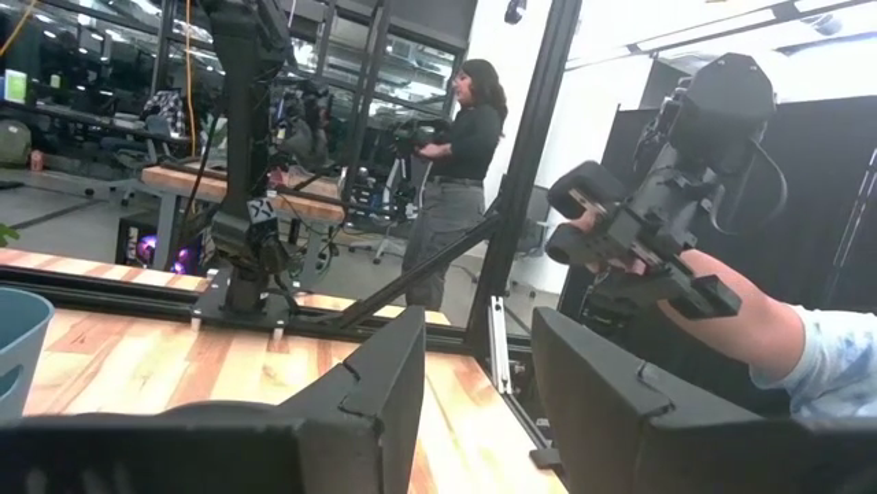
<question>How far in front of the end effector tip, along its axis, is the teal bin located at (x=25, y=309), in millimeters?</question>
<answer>roughly 194 millimetres</answer>
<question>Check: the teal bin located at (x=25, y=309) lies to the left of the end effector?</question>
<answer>yes</answer>
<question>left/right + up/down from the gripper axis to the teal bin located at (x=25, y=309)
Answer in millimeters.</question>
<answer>left by 320 millimetres, down by 96 millimetres</answer>
